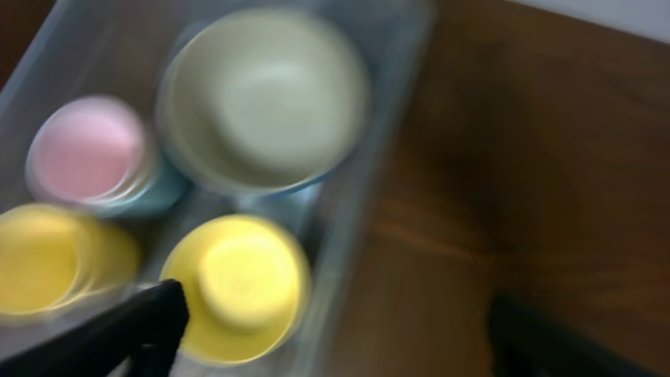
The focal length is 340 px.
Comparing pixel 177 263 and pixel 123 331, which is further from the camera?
pixel 177 263

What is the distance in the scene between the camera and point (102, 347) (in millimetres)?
64

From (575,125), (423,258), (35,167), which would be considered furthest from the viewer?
(575,125)

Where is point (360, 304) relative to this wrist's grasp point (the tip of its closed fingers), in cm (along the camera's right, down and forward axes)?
(3.0, 8.7, 25.8)

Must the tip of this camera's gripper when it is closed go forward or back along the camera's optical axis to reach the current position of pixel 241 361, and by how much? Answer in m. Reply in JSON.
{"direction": "forward", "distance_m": 0.181}

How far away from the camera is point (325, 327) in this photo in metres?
0.35

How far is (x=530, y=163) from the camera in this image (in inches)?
15.49

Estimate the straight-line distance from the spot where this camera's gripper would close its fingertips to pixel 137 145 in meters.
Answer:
0.23

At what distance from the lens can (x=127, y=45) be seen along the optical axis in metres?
0.40

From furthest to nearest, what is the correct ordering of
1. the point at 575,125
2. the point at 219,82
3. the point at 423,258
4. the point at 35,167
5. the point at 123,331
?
the point at 575,125 → the point at 423,258 → the point at 219,82 → the point at 35,167 → the point at 123,331

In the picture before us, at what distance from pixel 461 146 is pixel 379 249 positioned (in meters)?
0.15

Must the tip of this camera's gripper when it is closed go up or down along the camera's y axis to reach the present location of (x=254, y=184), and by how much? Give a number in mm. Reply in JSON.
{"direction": "up", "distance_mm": 37}

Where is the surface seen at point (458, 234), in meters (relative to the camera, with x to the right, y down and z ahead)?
(0.138, 0.052, 0.372)

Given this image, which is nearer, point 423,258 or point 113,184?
point 113,184

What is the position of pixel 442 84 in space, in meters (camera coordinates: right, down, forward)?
(0.134, -0.124, 0.410)

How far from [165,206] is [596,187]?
1.558ft

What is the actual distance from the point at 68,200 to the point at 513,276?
41.7 centimetres

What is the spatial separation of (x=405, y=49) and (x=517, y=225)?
0.25 metres

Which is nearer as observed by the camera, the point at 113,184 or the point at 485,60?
the point at 113,184

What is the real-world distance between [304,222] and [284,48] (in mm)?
177

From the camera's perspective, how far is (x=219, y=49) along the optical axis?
316mm

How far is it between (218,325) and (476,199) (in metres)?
0.30

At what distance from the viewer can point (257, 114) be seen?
1.197 ft

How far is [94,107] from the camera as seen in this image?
0.25 metres

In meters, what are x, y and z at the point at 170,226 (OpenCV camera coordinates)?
(-0.172, 0.042, 0.359)

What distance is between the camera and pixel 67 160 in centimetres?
24.9

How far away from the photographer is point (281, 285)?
0.30 meters
